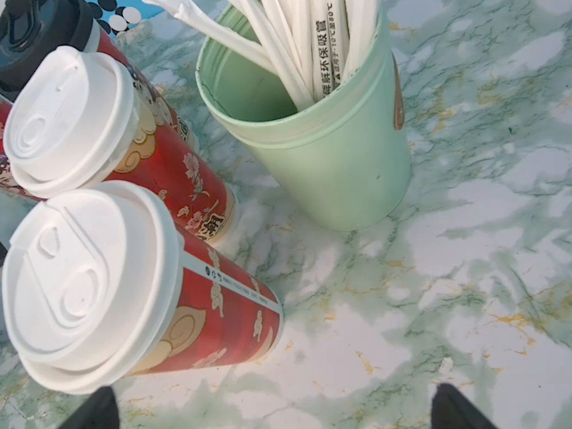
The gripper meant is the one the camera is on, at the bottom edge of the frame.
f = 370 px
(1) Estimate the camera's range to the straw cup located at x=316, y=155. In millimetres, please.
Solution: 204 mm.
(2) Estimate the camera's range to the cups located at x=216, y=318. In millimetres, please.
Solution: 189 mm.
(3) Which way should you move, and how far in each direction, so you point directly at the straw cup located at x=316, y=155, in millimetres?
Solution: 27 mm to the right, 14 mm up.
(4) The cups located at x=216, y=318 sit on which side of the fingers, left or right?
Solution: Left.
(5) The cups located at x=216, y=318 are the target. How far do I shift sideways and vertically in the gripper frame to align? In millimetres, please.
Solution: 25 mm to the left, 49 mm down.
